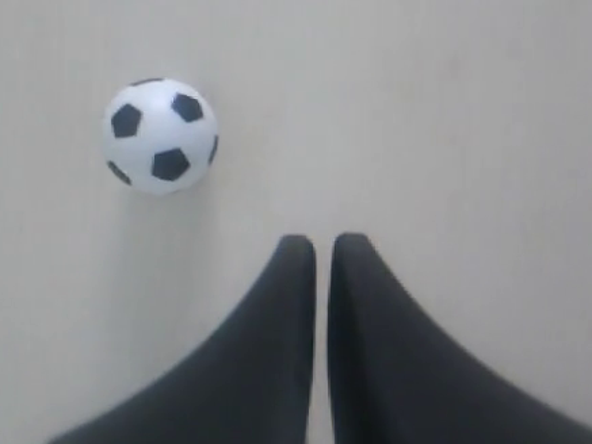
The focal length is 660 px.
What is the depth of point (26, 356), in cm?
23.1
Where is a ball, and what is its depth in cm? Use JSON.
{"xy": [160, 140], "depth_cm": 18.5}
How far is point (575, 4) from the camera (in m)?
0.205
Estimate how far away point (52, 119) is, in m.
0.222
